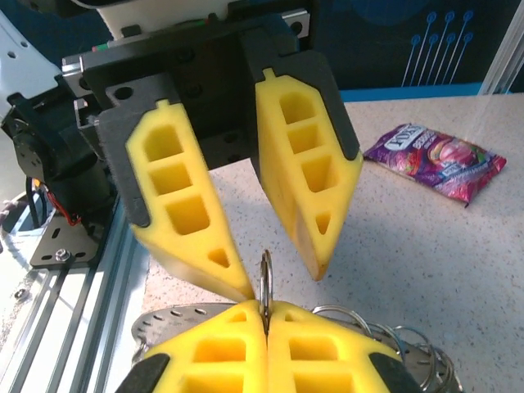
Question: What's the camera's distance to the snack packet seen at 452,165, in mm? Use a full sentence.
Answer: Measured from the camera, the snack packet seen at 452,165 is 419 millimeters away.

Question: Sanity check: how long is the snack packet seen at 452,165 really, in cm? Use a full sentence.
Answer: The longest side of the snack packet seen at 452,165 is approximately 15.6 centimeters.

